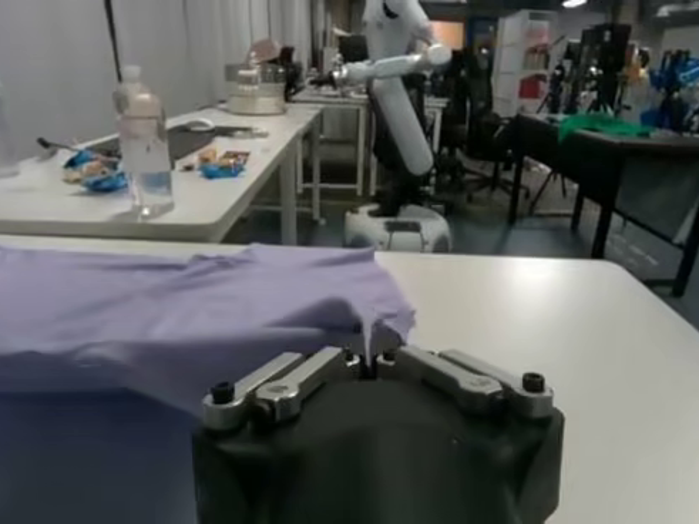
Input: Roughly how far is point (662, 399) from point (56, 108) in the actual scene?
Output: 2833 millimeters
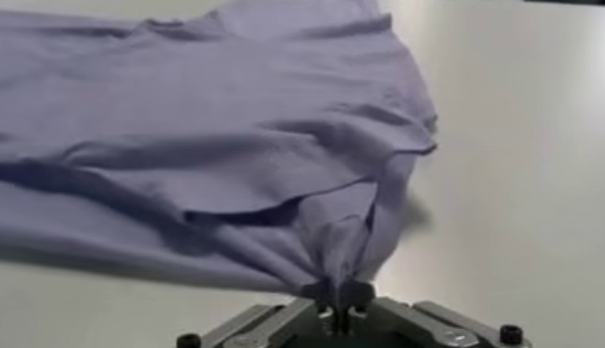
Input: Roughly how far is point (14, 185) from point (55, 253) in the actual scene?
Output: 61 millimeters
